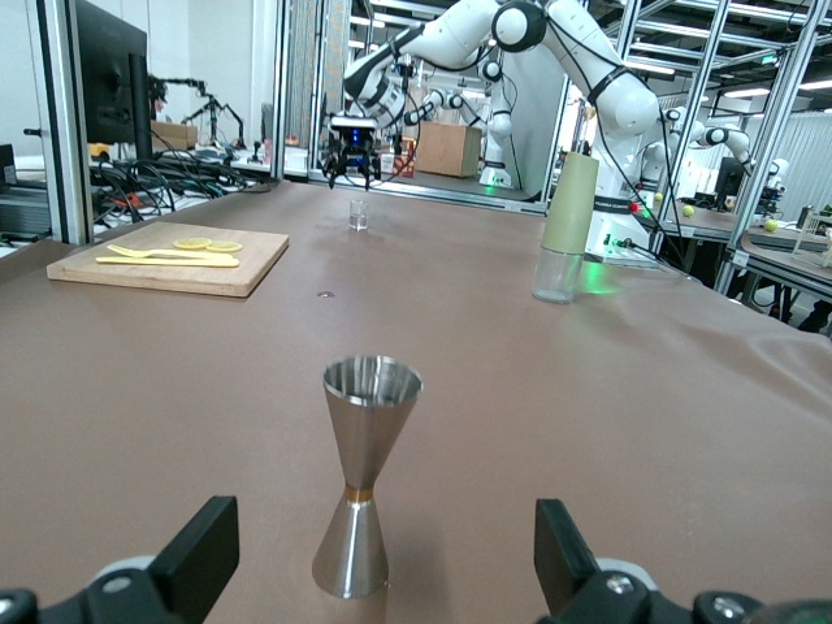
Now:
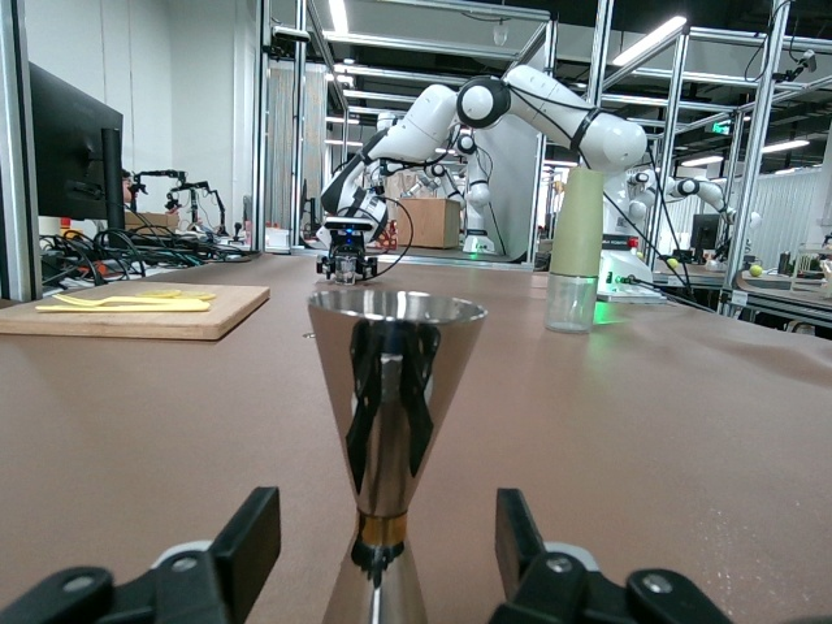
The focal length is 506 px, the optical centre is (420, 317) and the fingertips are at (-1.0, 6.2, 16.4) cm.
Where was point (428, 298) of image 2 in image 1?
[393, 366]
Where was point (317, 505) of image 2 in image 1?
[324, 457]
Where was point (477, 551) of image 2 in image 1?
[435, 503]
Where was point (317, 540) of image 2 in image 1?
[323, 482]
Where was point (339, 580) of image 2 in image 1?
[335, 514]
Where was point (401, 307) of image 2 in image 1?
[375, 380]
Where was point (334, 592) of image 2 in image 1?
[331, 521]
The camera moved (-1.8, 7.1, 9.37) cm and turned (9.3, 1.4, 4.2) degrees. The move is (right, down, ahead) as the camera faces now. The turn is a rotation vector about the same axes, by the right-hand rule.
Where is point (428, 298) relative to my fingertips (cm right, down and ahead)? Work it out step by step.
Same point in image 1: (393, 366)
Lens distortion: small
With the camera's turn undone = (393, 366) rotated by (-9.3, -1.4, -4.2) degrees = (386, 453)
Shift in y = 453 - 298 = 155 px
Pixels from centre = 453 - 317 = 136 px
Depth = (focal length * move down - pixels from centre * move ahead) / shift = (506 * 7.1 - 136 * 9.37) / 155 = (3592.6 - 1274.32) / 155 = 2318.28 / 155 = 15.0 cm
Right of the camera = (x - centre x) * depth / focal length = (428 - 420) * 15.0 / 506 = 0.2 cm
Down from the camera = (y - centre y) * depth / focal length = (298 - 317) * 15.0 / 506 = -0.6 cm
From the fingertips = (right, down, depth) - fingertips = (0.2, -0.6, 15.0) - (-1.0, 6.2, 16.4) = (1.2, -6.8, -1.4) cm
Would closing now pinch that exact spot? no
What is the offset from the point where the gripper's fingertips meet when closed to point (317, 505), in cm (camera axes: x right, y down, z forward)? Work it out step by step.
Same point in image 1: (324, 457)
Lens distortion: small
With the camera's turn undone = (324, 457) rotated by (-9.3, -1.4, -4.2) degrees = (319, 559)
Shift in y = 559 - 505 = 54 px
Pixels from centre = 559 - 317 = 242 px
Depth = (focal length * move down - pixels from centre * move ahead) / shift = (506 * 7.1 - 242 * 9.37) / 54 = (3592.6 - 2267.54) / 54 = 1325.06 / 54 = 24.5 cm
Right of the camera = (x - centre x) * depth / focal length = (317 - 420) * 24.5 / 506 = -5.0 cm
Down from the camera = (y - centre y) * depth / focal length = (505 - 317) * 24.5 / 506 = 9.1 cm
From the fingertips = (right, down, depth) - fingertips = (-5.0, 9.1, 24.5) - (-1.0, 6.2, 16.4) = (-4.0, 2.9, 8.1) cm
Would closing now pinch that exact spot? no
